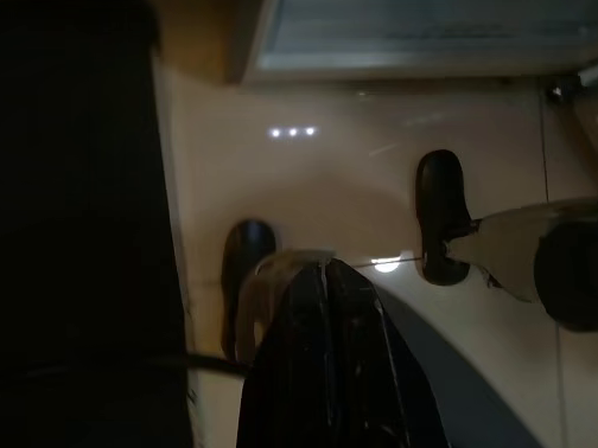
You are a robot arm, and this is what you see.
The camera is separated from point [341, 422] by 0.066 metres.
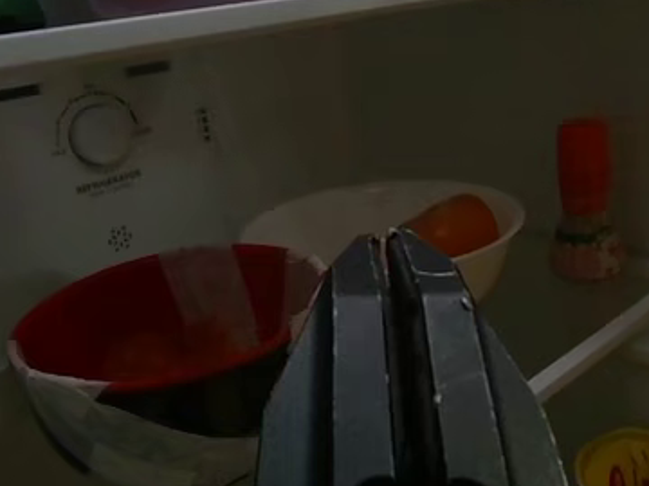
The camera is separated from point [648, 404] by 0.483 metres.
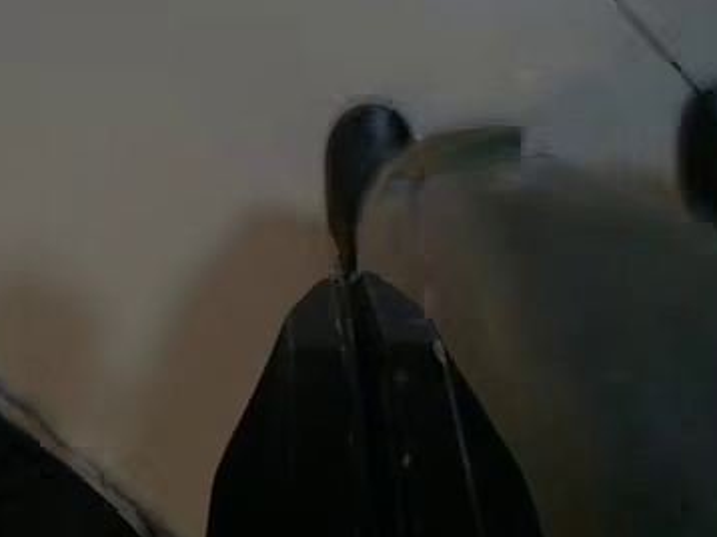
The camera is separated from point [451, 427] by 0.080 metres.
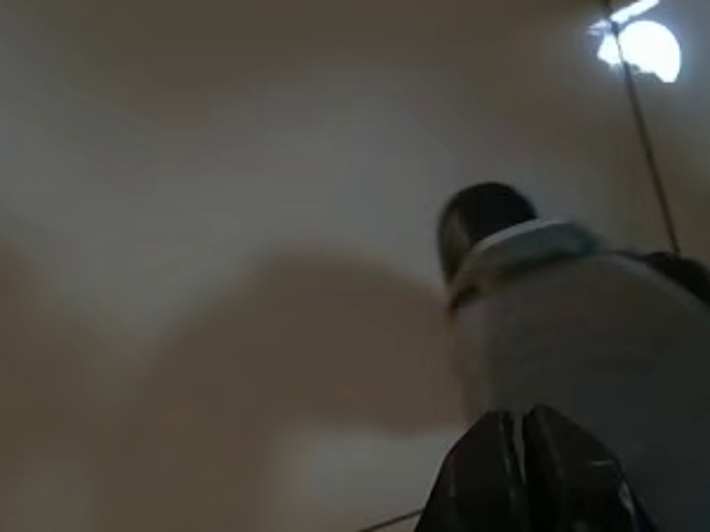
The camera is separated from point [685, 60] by 0.617 metres.
